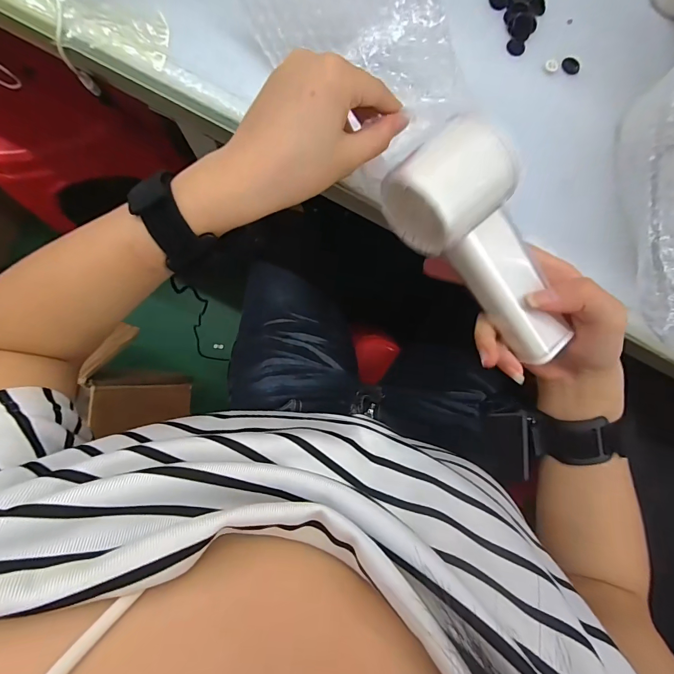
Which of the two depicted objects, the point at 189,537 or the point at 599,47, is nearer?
the point at 189,537

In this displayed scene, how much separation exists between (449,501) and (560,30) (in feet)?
1.253

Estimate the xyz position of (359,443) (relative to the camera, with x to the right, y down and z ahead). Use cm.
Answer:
(1.4, 6.5, 22.9)

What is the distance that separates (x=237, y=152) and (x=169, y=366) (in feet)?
2.878

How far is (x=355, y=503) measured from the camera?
170 mm

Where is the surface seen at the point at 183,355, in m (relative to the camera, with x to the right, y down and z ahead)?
(-0.403, 0.048, 0.984)

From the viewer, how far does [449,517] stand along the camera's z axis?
0.197 m

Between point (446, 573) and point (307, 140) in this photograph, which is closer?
point (446, 573)

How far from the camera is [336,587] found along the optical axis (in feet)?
0.495

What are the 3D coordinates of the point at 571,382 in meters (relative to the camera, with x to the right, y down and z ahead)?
(0.167, 0.032, 0.267)

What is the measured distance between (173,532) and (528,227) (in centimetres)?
32.5

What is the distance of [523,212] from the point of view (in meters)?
0.314

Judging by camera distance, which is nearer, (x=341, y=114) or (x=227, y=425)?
(x=341, y=114)

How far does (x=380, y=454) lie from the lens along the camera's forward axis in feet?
0.740

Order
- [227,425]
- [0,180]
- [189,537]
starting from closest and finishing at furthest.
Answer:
[189,537]
[227,425]
[0,180]

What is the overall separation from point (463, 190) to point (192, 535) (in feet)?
0.678

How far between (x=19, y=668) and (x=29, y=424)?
10.7 centimetres

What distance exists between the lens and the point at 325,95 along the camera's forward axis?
19.3 centimetres

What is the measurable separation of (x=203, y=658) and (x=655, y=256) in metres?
0.323

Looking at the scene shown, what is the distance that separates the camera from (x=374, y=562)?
14.9 centimetres

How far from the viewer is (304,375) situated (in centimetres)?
46.2

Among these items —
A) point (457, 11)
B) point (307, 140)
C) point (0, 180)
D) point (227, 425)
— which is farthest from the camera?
point (0, 180)

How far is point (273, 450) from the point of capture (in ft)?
0.675
